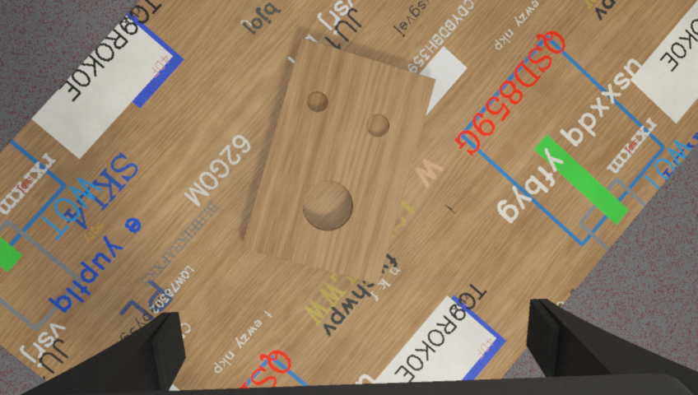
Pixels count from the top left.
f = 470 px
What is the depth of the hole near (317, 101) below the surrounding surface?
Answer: 6 mm.
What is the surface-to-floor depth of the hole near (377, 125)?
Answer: 5 mm.
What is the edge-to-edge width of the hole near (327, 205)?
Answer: 42 mm.
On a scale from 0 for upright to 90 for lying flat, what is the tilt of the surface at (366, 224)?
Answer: 90°.
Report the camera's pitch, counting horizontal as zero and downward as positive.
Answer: 85°.
